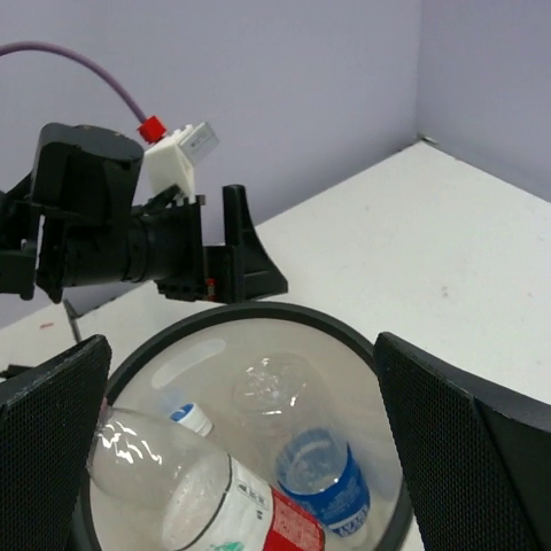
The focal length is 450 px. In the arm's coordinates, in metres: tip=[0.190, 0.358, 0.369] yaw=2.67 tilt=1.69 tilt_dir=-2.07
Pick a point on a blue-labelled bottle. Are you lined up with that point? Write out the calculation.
Blue-labelled bottle: pixel (325, 480)
Where the gripper would land if it went straight down: (310, 529)
Gap right in the picture: about 0.012 m
Gap up in the picture: about 0.041 m
Picture right, in the arm's axes = (cos(yaw), sin(yaw)) = (cos(2.67), sin(2.67)) = (-0.891, 0.454)
Picture up, in the arm's axes = (-sin(yaw), cos(yaw)) = (-0.454, -0.891)
Move = gap right * picture right + gap up * picture up = 0.012 * (-0.891, 0.454) + 0.041 * (-0.454, -0.891) = (-0.029, -0.031) m
Goal = tip + move = (0.190, 0.358) + (-0.029, -0.031) = (0.161, 0.327) m
Distance to move = sqrt((-0.029)^2 + (-0.031)^2) = 0.042 m
Lined up (within 0.02 m)? 0.042 >= 0.02, so no
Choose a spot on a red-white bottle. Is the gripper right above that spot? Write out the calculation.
Red-white bottle: pixel (215, 499)
Where the gripper would land if it went straight down: (310, 529)
Gap right in the picture: about -0.046 m
Gap up in the picture: about 0.002 m
Picture right, in the arm's axes = (cos(yaw), sin(yaw)) = (cos(2.67), sin(2.67)) = (-0.891, 0.454)
Picture up, in the arm's axes = (-sin(yaw), cos(yaw)) = (-0.454, -0.891)
Move = gap right * picture right + gap up * picture up = -0.046 * (-0.891, 0.454) + 0.002 * (-0.454, -0.891) = (0.040, -0.023) m
Goal = tip + move = (0.190, 0.358) + (0.040, -0.023) = (0.230, 0.335) m
Distance to move = sqrt(0.040^2 + (-0.023)^2) = 0.046 m
Lined up (within 0.02 m)? 0.046 >= 0.02, so no
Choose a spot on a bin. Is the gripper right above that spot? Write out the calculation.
Bin: pixel (248, 313)
Where the gripper would land if it went straight down: (310, 529)
Gap right in the picture: about -0.022 m
Gap up in the picture: about 0.119 m
Picture right, in the arm's axes = (cos(yaw), sin(yaw)) = (cos(2.67), sin(2.67)) = (-0.891, 0.454)
Picture up, in the arm's axes = (-sin(yaw), cos(yaw)) = (-0.454, -0.891)
Move = gap right * picture right + gap up * picture up = -0.022 * (-0.891, 0.454) + 0.119 * (-0.454, -0.891) = (-0.034, -0.116) m
Goal = tip + move = (0.190, 0.358) + (-0.034, -0.116) = (0.156, 0.242) m
Distance to move = sqrt((-0.034)^2 + (-0.116)^2) = 0.121 m
Lined up (within 0.02 m)? 0.121 >= 0.02, so no
